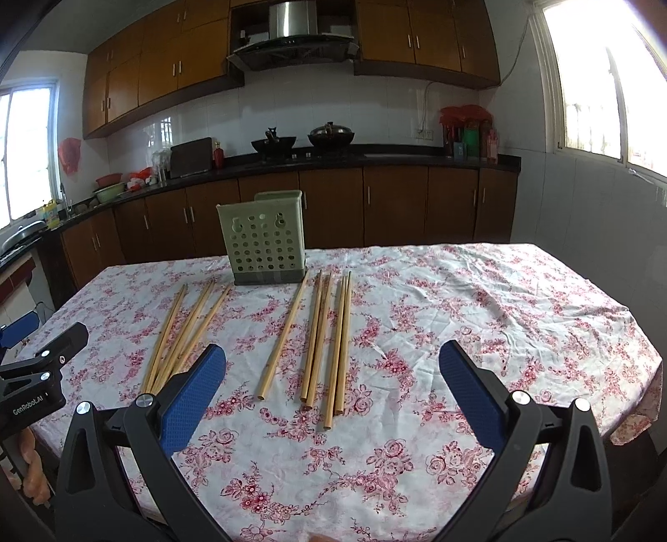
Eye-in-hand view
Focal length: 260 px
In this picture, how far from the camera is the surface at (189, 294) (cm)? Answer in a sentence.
Relative to the camera, the surface at (189, 294) sits at a depth of 40.5 cm.
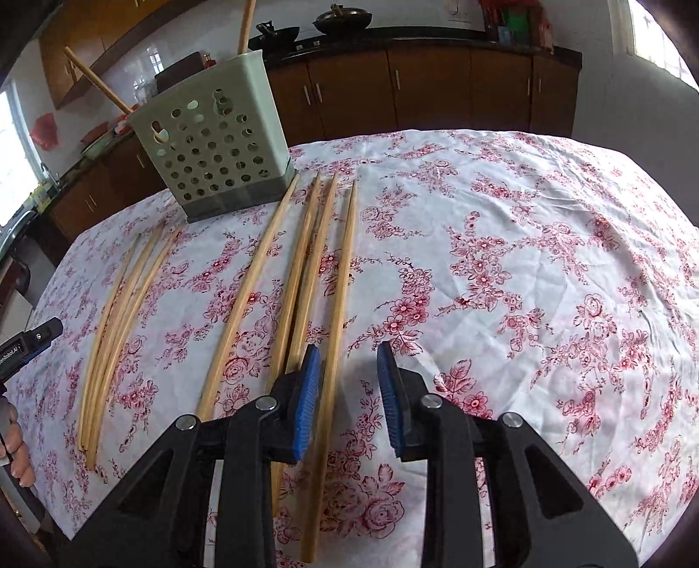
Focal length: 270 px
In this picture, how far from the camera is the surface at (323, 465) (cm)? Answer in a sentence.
Relative to the camera, the surface at (323, 465) sits at a depth of 10.0 cm.
